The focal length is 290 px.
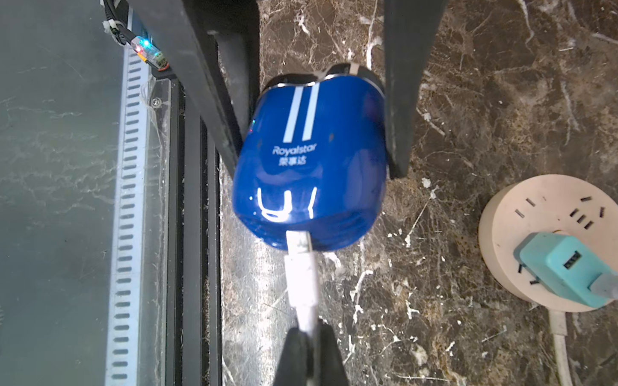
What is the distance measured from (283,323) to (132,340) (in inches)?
6.49

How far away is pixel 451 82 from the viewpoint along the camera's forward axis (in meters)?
0.29

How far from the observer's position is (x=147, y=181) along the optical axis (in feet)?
1.10

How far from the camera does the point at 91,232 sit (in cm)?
33.9

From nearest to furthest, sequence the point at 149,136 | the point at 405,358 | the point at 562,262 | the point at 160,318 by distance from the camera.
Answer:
the point at 562,262, the point at 405,358, the point at 160,318, the point at 149,136

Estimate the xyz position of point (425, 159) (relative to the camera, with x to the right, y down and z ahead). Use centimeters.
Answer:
(11.7, -3.1, 28.6)

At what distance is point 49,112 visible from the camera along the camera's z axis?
0.38 meters

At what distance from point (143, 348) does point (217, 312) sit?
0.284 ft

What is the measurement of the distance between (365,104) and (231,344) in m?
0.28

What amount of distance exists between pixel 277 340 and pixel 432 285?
0.509 feet

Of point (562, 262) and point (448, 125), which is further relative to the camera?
point (448, 125)

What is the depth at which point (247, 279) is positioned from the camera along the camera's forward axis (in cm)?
30.1

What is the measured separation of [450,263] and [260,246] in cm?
18.6

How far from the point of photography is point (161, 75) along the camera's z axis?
349mm

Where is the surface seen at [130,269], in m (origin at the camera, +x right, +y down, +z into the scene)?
(-0.199, 0.079, 0.324)

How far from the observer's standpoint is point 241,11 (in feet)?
0.40

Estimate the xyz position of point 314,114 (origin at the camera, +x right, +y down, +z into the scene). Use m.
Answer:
(0.002, -0.026, 0.098)

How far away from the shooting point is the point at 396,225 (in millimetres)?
282

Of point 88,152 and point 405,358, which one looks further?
point 88,152

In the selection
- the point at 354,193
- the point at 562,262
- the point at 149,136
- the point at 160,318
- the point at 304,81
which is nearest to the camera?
the point at 354,193

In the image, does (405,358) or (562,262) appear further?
(405,358)

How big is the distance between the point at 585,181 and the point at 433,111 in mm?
144

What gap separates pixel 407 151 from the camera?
9.8cm
